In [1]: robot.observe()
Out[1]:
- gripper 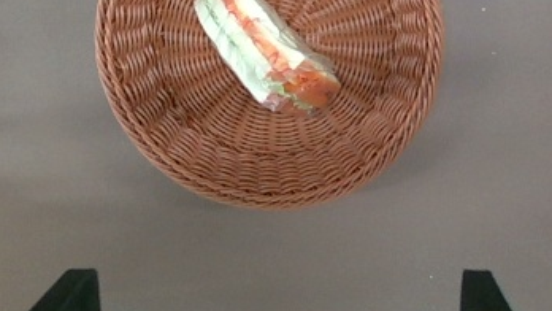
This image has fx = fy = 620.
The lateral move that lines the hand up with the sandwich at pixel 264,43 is 4 cm left.
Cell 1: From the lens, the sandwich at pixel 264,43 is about 47 cm away.
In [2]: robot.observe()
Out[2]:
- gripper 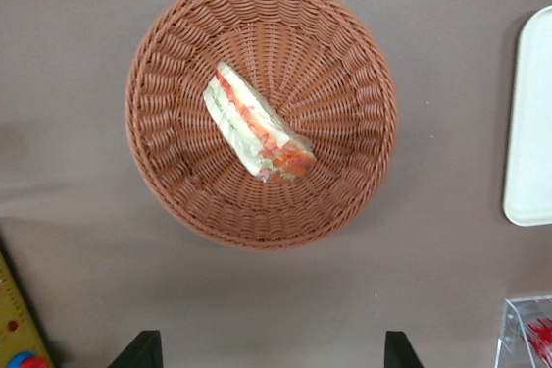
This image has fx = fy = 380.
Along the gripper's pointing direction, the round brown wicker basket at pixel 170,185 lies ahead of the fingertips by 29 cm.
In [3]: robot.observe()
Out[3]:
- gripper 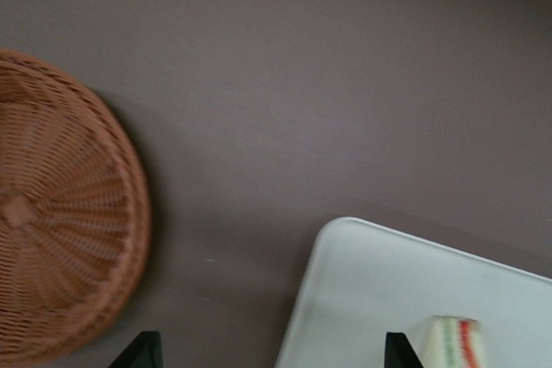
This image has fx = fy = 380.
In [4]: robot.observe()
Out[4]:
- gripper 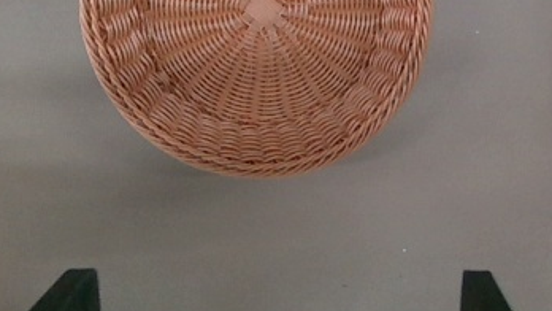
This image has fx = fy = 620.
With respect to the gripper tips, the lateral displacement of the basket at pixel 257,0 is 5 cm left.
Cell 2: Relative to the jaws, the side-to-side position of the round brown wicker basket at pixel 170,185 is 14 cm left.
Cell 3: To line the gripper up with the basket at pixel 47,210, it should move 25 cm left and 2 cm up.
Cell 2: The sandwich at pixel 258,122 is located 24 cm from the end effector's fingertips.
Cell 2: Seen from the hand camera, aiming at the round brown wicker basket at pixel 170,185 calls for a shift up.
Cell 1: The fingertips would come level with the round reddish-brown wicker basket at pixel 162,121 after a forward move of 39 cm.
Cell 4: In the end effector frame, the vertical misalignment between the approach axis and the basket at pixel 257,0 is 6 cm up.
